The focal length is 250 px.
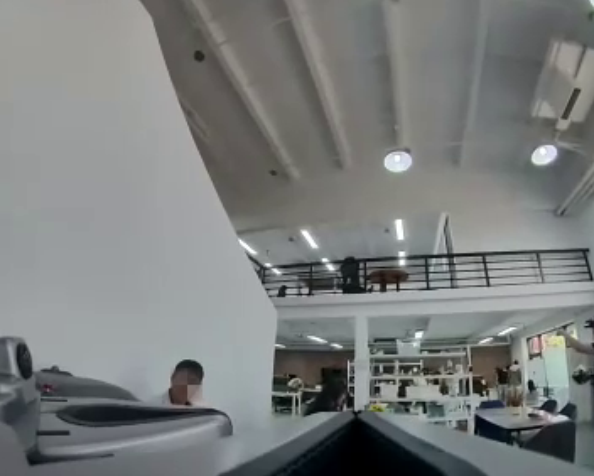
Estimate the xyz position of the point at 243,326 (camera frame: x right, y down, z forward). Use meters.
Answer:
(-0.580, 0.901, 2.589)

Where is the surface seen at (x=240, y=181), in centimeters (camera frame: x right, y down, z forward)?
(-141.0, -140.4, 652.2)

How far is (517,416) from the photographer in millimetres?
1318

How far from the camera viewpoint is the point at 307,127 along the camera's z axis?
5019mm

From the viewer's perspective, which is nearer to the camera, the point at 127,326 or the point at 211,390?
the point at 127,326

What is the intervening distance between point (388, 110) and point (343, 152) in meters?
1.241

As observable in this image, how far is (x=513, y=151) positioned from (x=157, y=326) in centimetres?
632.4

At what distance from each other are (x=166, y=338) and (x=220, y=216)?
1.235 m

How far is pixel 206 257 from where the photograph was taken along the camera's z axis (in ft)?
7.408

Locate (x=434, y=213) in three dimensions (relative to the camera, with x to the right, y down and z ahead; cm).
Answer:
(285.8, -60.9, 488.8)

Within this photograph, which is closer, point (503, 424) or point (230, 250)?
point (503, 424)

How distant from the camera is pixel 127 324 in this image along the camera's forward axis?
4.642 feet

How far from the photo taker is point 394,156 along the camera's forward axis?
12.736 feet

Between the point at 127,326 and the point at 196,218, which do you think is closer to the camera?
the point at 127,326

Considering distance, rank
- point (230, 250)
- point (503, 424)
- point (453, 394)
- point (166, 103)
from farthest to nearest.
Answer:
point (453, 394) > point (230, 250) > point (166, 103) > point (503, 424)

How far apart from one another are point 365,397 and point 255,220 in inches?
180.24

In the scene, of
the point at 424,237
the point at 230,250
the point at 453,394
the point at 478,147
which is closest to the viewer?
the point at 230,250

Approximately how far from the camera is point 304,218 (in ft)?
19.222

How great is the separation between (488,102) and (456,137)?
94.5cm

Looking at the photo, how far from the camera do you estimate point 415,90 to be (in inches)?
151.67

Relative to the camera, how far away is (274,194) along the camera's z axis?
627.7 cm

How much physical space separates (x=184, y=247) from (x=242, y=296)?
88.4cm

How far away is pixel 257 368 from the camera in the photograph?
2.639m
